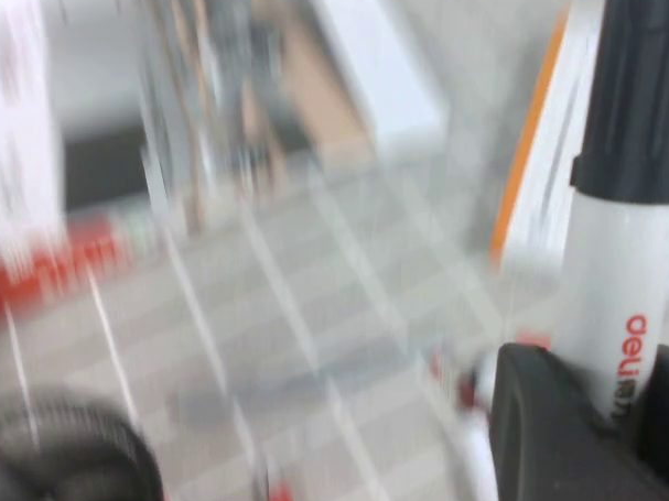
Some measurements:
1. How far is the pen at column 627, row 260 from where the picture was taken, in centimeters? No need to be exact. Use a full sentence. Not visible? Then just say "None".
The pen at column 627, row 260 sits 9 centimetres from the camera.
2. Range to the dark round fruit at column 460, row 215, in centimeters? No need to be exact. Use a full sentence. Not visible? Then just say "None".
None
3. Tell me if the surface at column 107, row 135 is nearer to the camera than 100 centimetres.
Yep.
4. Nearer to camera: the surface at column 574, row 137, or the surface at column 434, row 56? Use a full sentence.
Comparing the surface at column 574, row 137 with the surface at column 434, row 56, the nearer to the camera is the surface at column 574, row 137.
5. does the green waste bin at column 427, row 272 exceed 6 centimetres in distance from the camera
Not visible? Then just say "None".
None
